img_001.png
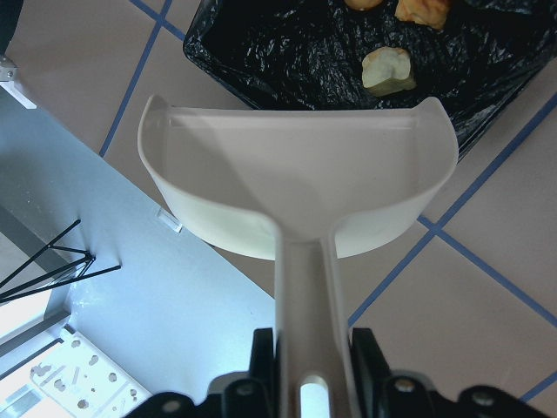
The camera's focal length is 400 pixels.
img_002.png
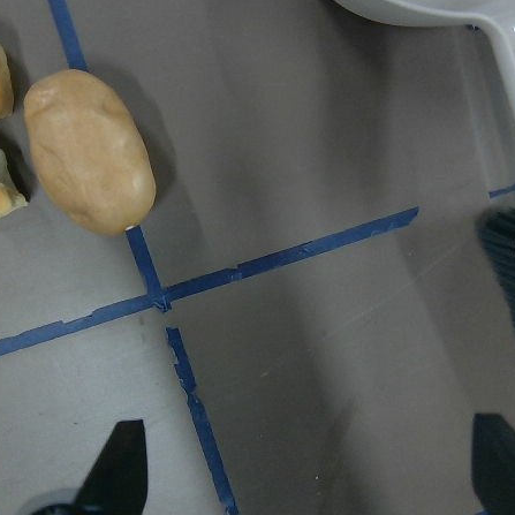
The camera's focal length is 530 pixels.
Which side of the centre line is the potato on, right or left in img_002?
Left.
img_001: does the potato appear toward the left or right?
Right.
